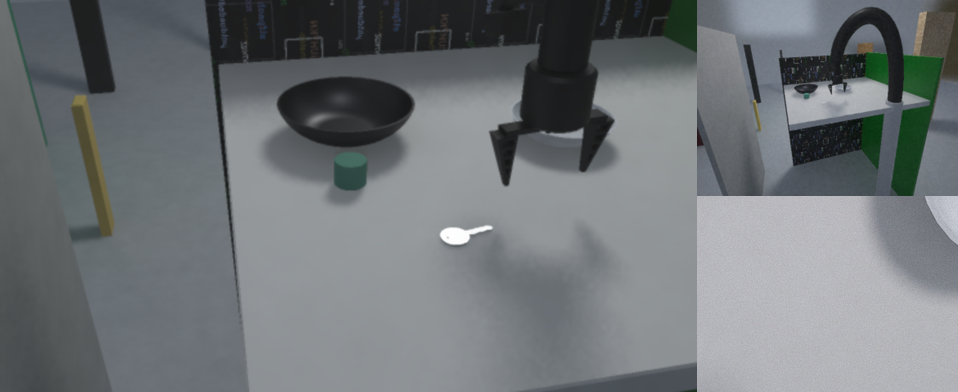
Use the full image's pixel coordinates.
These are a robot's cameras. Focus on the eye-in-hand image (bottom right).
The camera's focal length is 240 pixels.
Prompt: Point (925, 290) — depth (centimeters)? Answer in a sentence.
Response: The distance between the lens and point (925, 290) is 16.1 centimeters.

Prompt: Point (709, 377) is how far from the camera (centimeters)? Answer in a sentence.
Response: In this image, the depth of point (709, 377) is roughly 16.7 centimeters.

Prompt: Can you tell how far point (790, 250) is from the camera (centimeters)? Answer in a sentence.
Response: The camera is separated from point (790, 250) by 14.5 centimeters.

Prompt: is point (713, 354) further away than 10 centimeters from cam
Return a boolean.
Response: true

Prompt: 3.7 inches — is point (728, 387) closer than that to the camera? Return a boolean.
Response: false

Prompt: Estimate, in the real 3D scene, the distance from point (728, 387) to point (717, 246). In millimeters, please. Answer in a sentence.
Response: The distance from point (728, 387) to point (717, 246) is 99 millimeters.

